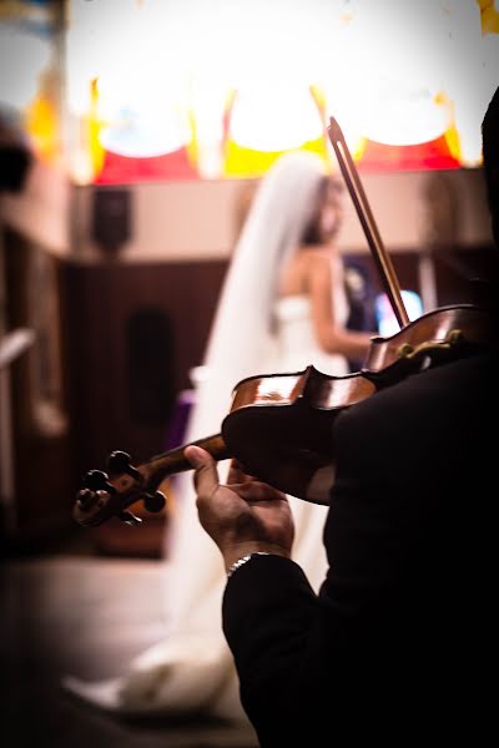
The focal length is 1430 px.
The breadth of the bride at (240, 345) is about 1.5 feet.
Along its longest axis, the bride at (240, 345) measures 5.2 feet.
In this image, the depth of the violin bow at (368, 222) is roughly 7.5 feet.
